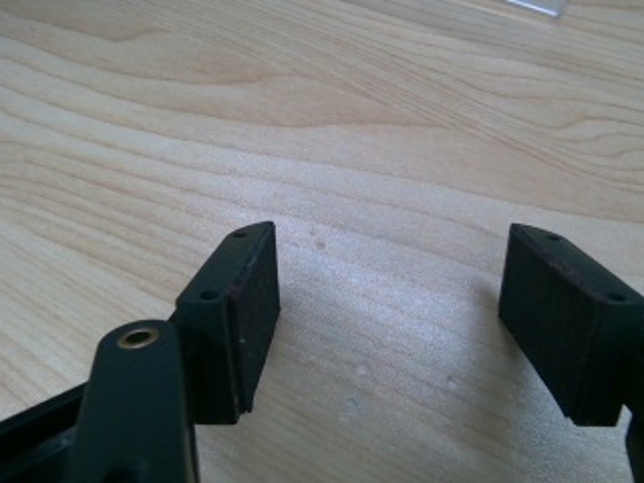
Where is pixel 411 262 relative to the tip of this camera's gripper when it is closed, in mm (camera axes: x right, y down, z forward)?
(6, -1, 2)

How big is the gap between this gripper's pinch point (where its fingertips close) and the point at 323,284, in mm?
18

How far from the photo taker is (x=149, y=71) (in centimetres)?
15.6

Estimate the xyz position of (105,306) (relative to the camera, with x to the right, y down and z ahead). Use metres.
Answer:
(-0.055, 0.017, 0.115)

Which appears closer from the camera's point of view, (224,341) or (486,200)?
(224,341)

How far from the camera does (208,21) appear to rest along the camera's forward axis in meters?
0.167

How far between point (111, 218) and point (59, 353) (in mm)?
38

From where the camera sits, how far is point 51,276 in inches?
4.75

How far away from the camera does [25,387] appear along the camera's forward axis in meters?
0.107

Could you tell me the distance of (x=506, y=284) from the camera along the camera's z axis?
0.098 m

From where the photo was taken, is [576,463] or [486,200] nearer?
[576,463]

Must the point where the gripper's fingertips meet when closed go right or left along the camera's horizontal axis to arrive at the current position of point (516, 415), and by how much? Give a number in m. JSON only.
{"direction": "right", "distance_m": 0.026}

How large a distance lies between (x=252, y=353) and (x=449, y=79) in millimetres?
114

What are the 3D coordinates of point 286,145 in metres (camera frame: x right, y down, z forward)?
(-0.011, -0.029, 0.136)

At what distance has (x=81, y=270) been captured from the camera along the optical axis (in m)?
0.121

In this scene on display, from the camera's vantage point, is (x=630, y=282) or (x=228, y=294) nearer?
(x=228, y=294)

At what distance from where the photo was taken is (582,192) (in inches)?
4.73

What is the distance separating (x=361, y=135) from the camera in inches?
5.32

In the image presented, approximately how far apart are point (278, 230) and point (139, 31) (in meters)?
0.103

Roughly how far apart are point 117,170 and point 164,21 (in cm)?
7.0

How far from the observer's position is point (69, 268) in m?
0.121

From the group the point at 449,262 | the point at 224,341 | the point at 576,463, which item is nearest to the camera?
the point at 224,341

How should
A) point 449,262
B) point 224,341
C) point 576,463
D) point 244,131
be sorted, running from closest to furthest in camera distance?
1. point 224,341
2. point 576,463
3. point 449,262
4. point 244,131

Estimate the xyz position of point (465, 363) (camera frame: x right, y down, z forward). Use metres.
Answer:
(0.034, 0.029, 0.100)

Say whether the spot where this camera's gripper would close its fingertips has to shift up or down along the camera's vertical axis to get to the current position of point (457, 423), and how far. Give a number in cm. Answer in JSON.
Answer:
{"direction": "down", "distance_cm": 3.4}

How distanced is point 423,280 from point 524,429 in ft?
0.133
